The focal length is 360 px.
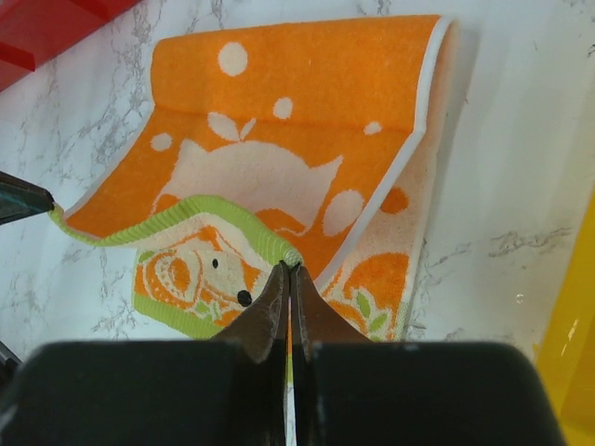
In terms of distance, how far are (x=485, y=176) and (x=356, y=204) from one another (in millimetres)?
75

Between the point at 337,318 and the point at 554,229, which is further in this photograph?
the point at 554,229

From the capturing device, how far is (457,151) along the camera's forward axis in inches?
8.47

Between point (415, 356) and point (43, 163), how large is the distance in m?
0.523

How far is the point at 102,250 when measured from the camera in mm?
373

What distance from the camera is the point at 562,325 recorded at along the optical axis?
137 mm

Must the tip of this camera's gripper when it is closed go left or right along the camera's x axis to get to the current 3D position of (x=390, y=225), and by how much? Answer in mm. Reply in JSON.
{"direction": "right", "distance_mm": 62}

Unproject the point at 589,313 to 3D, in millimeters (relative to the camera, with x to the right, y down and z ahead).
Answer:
(109, 33, 133)

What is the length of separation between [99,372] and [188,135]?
0.959 feet

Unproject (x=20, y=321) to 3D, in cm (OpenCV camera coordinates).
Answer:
(-34.0, 12.1, 44.4)

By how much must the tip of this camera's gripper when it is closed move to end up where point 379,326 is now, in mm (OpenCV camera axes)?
(55, 44, 81)

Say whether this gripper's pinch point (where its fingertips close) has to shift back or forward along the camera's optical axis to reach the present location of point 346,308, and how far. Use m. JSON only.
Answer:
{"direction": "forward", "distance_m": 0.091}

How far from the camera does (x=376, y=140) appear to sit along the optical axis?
0.729 ft

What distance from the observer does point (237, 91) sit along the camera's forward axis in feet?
0.905

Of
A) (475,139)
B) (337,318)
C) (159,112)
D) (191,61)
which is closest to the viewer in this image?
(337,318)

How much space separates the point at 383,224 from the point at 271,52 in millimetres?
141

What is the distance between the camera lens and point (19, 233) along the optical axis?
17.97 inches

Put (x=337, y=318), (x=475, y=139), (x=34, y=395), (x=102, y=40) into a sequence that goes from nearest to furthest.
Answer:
(x=34, y=395)
(x=337, y=318)
(x=475, y=139)
(x=102, y=40)

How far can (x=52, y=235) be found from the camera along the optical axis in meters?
0.420

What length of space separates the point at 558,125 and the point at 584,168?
26mm

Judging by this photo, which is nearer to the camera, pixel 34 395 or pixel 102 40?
pixel 34 395

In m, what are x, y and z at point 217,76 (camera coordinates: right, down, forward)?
(-0.061, -0.114, 0.281)

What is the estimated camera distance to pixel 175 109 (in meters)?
0.315

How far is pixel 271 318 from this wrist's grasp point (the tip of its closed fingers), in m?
0.058

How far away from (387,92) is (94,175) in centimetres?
32.2

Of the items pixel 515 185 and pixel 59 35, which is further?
pixel 59 35

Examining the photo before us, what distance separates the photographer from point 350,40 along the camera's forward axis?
0.217 m
